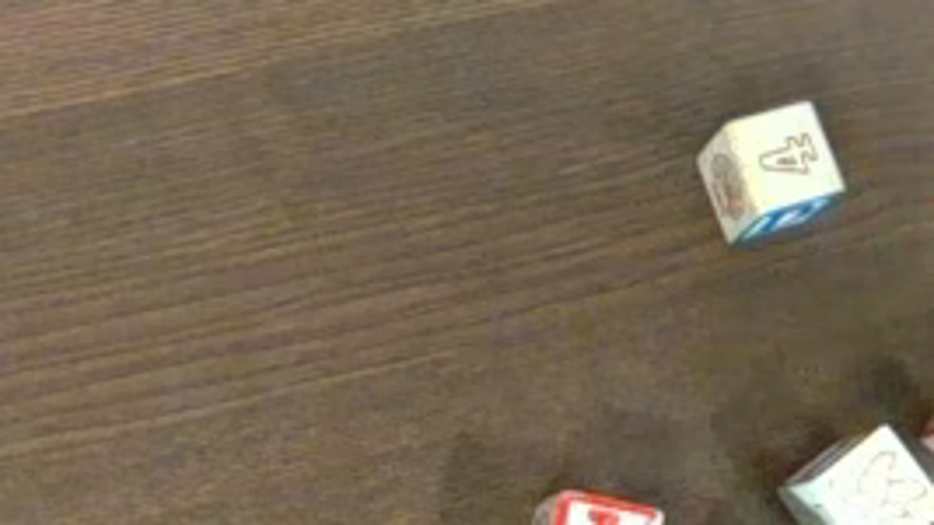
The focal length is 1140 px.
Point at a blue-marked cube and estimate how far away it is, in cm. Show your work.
Pixel: (771, 162)
Opposite edges: (708, 193), (830, 152)
Size in the image = √((830 − 708)² + (193 − 152)²) = 129 px
True size ≈ 3.9 cm
Distance from the camera = focal length × true size / size in the image = 1140 × 3.9 / 129 = 34.5 cm
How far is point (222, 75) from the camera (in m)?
0.36
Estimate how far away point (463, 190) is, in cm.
36.1
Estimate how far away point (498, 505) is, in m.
0.34
